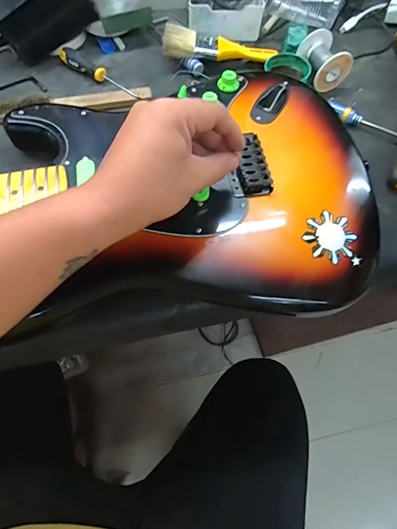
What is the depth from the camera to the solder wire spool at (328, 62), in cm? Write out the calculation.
Opposite edges: (303, 39), (342, 82)
Real size across the view: about 7.9 cm
Size in pixels = sqrt((342 - 303)^2 + (82 - 39)^2) = 58 px
Focal length: about 350 px
Depth = focal length * real size / size in pixels = 350 * 7.9 / 58 = 47.7 cm
